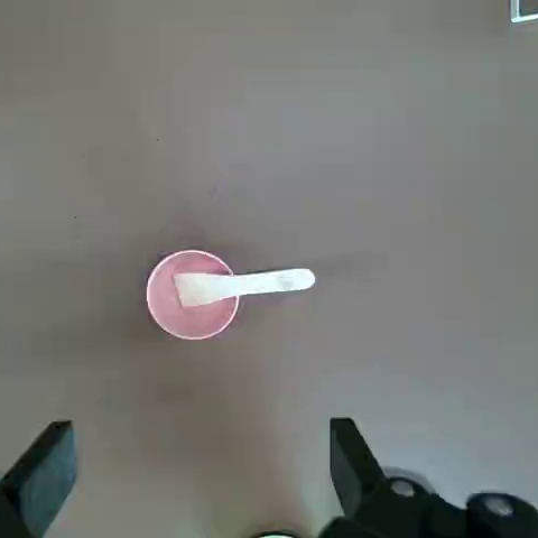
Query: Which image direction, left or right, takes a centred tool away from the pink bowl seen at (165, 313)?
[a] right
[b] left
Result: [a]
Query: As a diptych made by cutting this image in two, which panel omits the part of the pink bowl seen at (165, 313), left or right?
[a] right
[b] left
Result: [a]
